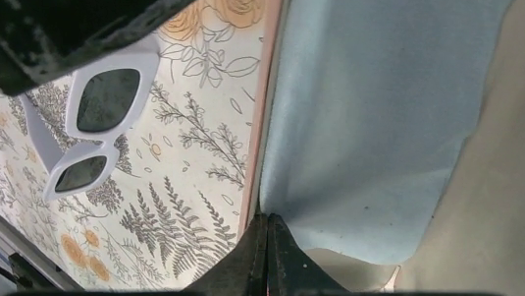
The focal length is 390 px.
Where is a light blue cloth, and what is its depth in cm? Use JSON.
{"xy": [394, 20], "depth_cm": 13.8}
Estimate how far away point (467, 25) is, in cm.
13.1
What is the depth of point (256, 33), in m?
0.168
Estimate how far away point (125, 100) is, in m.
0.218
